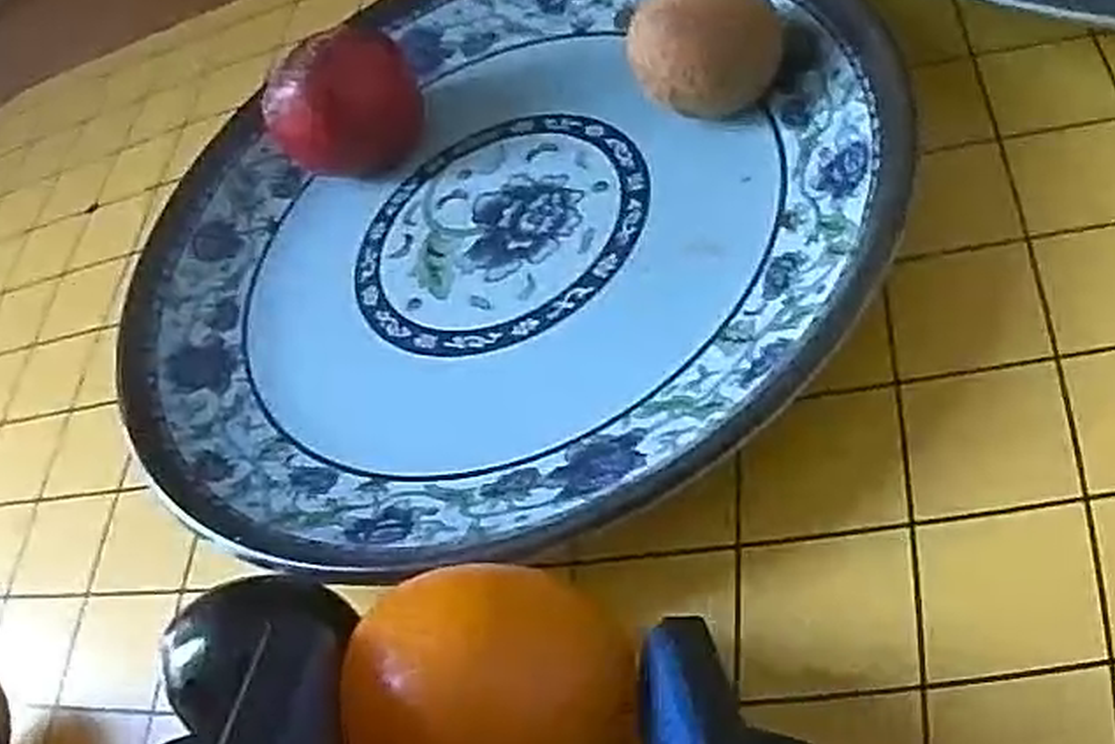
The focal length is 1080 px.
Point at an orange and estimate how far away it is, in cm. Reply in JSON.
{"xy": [486, 722], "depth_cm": 11.0}
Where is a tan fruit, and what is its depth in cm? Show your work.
Position in the image: (702, 43)
Endpoints: (630, 16), (782, 72)
Size in pixels = √((782 - 630)² + (72 - 16)²) = 162 px
True size ≈ 2.7 cm
Distance from the camera = focal length × true size / size in pixels = 1080 × 2.7 / 162 = 18.0 cm
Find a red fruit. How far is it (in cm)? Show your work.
Position in the image: (340, 97)
Endpoints: (291, 51), (403, 163)
Size in pixels = √((403 - 291)² + (163 - 51)²) = 158 px
True size ≈ 3.1 cm
Distance from the camera = focal length × true size / size in pixels = 1080 × 3.1 / 158 = 21.2 cm
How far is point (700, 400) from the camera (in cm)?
14.8
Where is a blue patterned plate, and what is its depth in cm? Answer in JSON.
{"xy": [495, 405], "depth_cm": 16.7}
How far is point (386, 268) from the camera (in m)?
0.197
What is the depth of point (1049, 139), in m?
0.156
